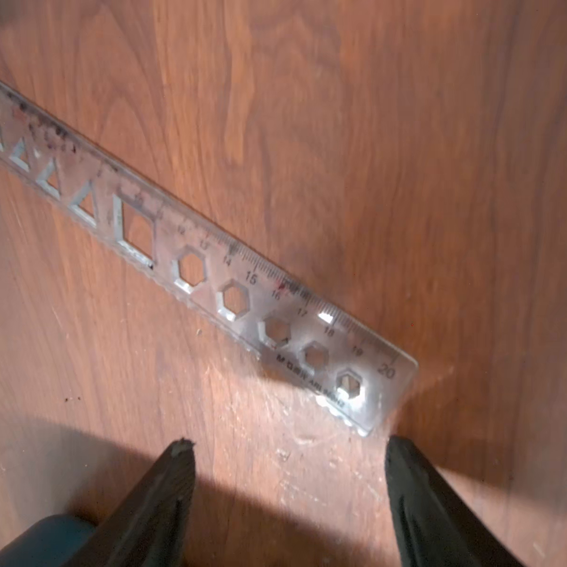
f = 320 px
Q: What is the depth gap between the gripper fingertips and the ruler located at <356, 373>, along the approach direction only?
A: 1.4 cm
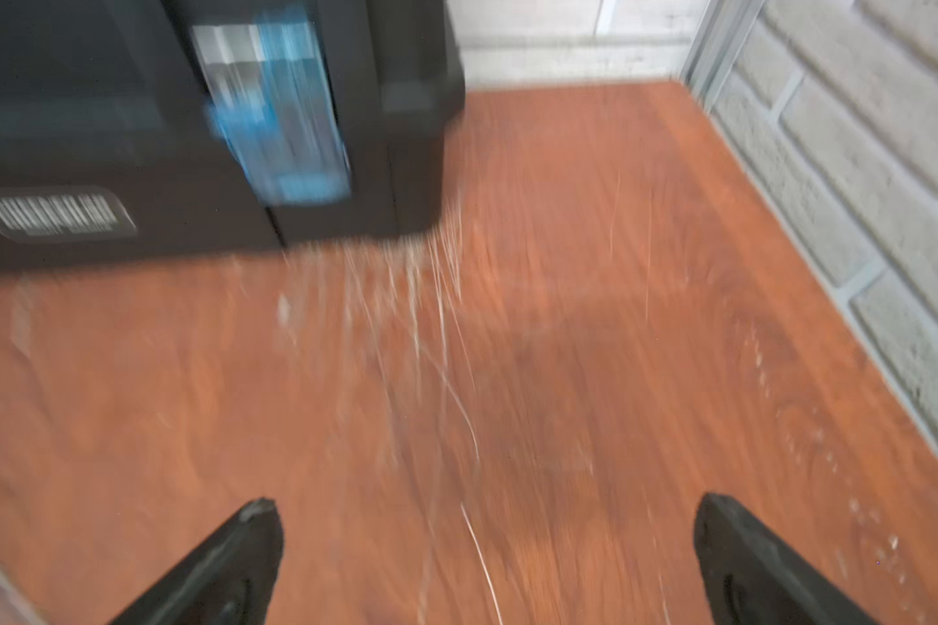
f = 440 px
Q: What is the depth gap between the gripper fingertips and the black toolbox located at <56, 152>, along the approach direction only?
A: 12.4 cm
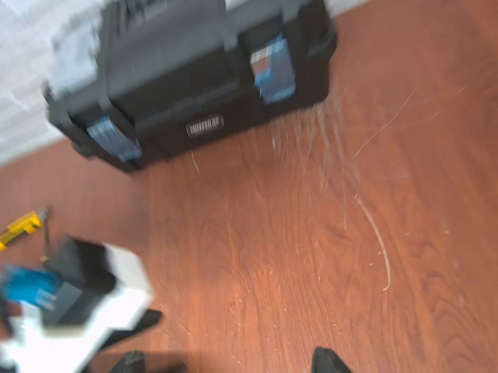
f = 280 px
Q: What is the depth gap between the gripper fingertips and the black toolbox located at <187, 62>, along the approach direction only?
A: 30.3 cm
